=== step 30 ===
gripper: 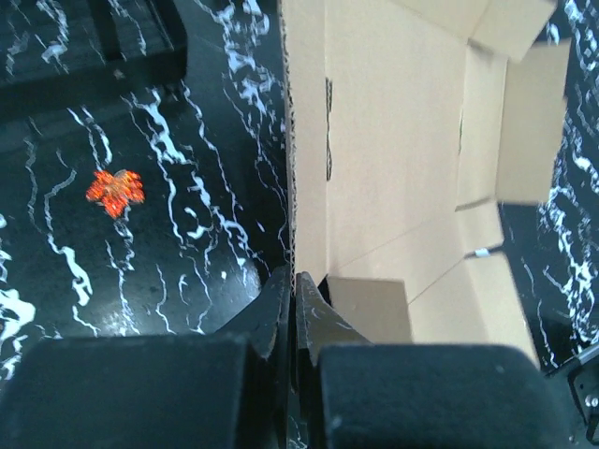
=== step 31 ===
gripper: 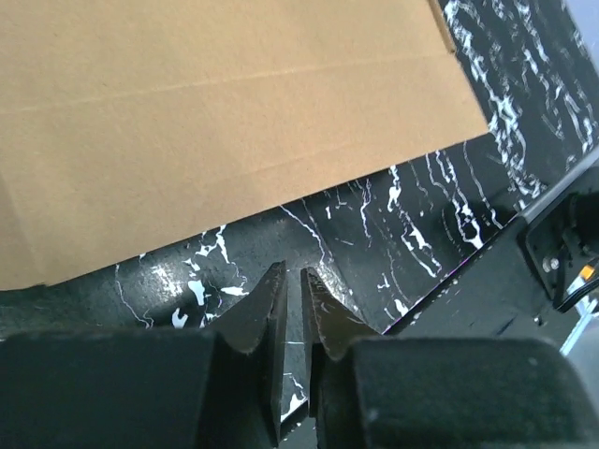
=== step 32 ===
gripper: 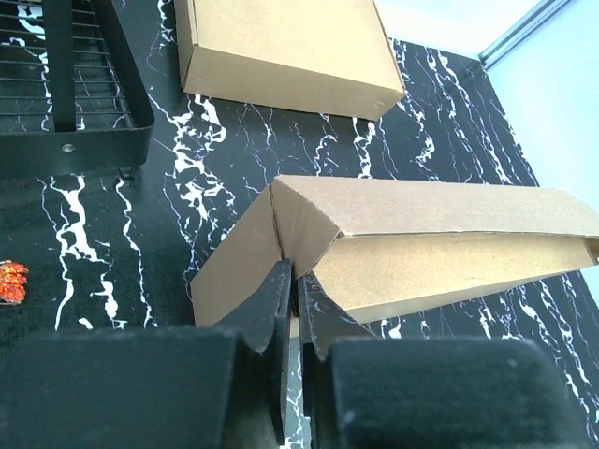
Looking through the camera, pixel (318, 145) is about 17.1in away.
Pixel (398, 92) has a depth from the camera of 17.6in.
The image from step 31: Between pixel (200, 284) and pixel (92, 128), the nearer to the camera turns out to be pixel (92, 128).
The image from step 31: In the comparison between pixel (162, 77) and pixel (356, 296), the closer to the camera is pixel (162, 77).
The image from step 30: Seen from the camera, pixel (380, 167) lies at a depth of 11.4in.
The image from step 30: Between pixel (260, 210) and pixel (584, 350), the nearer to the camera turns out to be pixel (260, 210).
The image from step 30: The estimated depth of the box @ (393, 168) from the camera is 12.0in.
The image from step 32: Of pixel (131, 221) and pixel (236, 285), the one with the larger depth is pixel (131, 221).
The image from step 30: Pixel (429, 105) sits 13.3in from the camera.
